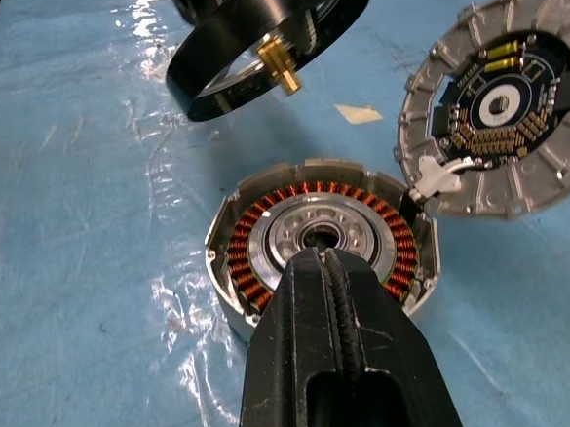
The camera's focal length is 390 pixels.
* **the dark hub at x=500, y=108 depth (from camera):** 14.2 centimeters.
* **pixel x=285, y=352 depth (from camera):** 6.3 centimeters.
* **pixel x=231, y=302 depth (from camera):** 13.7 centimeters.
* **pixel x=535, y=169 depth (from camera):** 12.6 centimeters.
* **pixel x=46, y=107 depth (from camera):** 28.5 centimeters.
